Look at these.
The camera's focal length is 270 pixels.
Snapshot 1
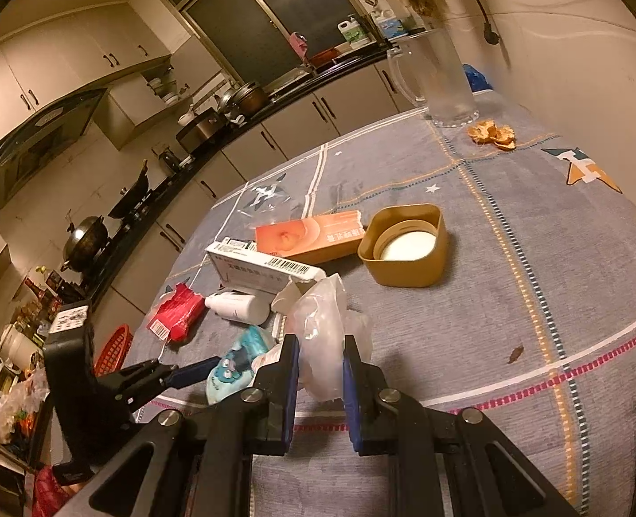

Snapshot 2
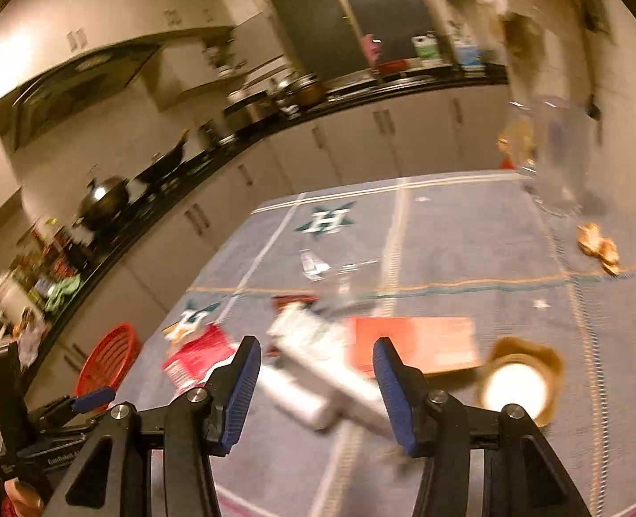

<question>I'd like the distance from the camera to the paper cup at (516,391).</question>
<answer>146 mm</answer>
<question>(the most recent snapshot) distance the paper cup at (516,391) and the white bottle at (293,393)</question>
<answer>177 mm</answer>
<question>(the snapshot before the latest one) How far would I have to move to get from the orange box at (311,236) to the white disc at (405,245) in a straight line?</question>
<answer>84 mm</answer>
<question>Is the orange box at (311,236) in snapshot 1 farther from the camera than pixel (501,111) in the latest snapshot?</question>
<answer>no</answer>
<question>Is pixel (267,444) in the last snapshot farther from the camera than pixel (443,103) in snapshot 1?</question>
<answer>no</answer>
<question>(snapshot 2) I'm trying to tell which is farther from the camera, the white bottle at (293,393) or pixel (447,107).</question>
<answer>pixel (447,107)</answer>
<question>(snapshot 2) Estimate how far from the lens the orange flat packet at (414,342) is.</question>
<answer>182 mm</answer>
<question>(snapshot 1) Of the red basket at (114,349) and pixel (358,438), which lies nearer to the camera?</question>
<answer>pixel (358,438)</answer>
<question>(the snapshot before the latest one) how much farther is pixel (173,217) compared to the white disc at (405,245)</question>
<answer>979 mm</answer>
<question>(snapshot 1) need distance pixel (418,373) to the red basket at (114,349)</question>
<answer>663 mm</answer>
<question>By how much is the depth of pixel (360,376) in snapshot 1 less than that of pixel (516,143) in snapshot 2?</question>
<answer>198 mm</answer>
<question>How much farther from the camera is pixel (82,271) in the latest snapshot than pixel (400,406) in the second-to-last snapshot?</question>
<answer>721 mm</answer>
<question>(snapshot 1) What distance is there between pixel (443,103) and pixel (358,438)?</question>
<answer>431 mm</answer>
